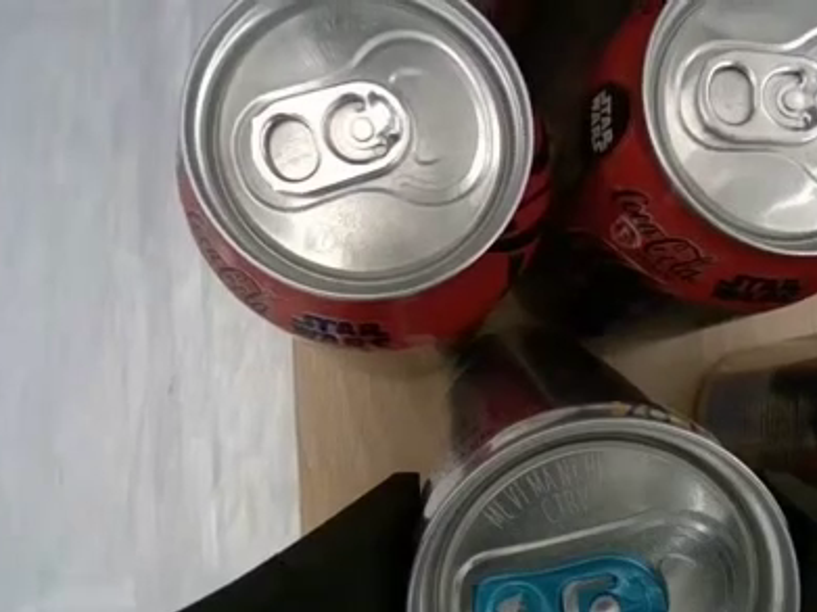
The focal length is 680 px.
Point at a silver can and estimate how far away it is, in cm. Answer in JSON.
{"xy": [602, 608], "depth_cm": 8.5}
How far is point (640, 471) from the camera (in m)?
0.09
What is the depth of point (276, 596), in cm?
6.5
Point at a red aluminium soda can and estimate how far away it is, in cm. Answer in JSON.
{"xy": [366, 159], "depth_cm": 10.6}
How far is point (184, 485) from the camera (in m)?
0.26
